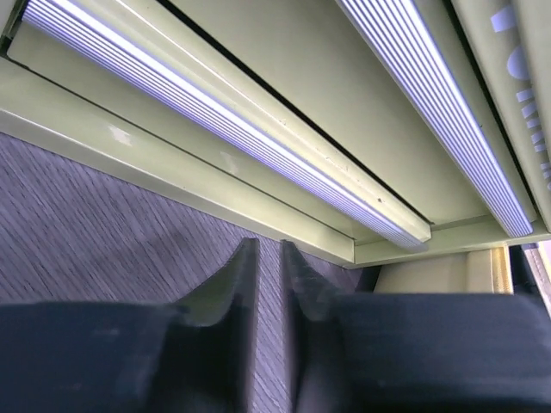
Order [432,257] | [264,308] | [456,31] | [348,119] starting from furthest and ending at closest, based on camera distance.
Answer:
[432,257] → [264,308] → [348,119] → [456,31]

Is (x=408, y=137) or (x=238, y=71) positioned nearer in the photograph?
(x=238, y=71)

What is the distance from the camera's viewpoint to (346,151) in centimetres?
16.0

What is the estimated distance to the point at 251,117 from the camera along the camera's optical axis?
12.4 centimetres

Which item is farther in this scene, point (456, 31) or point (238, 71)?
point (238, 71)

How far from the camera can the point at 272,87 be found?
0.125 m

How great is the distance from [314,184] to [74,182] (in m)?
0.105

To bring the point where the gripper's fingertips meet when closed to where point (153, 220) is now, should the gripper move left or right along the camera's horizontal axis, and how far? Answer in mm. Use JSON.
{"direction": "left", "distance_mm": 58}

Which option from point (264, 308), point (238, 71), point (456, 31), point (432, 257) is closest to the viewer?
point (456, 31)

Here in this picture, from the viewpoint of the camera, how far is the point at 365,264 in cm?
27.8

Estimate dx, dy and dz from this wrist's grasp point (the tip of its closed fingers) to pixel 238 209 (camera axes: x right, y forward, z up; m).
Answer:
(-0.019, 0.045, 0.018)

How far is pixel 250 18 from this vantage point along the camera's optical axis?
0.331 ft

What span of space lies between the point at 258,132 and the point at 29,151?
93 millimetres

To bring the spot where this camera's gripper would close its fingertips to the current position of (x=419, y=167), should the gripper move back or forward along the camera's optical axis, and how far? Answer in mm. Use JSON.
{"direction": "forward", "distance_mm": 21}

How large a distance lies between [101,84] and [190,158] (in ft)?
0.186

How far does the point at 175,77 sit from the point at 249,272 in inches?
2.61

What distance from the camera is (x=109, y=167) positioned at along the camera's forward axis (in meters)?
0.152

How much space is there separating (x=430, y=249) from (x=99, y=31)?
0.229 meters

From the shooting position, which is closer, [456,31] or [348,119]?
[456,31]

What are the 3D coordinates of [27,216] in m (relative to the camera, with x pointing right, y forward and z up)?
(-0.096, 0.128, -0.003)

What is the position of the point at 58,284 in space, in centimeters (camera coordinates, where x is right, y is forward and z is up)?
(-8.5, 13.0, -3.0)

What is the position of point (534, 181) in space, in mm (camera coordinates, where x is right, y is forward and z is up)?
(111, 143, 12)

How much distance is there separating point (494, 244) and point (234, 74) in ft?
0.651

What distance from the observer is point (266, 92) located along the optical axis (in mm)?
127

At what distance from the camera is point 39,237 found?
12.9 centimetres

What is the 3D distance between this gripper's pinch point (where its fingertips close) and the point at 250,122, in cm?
5.6

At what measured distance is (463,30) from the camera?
3.30 inches
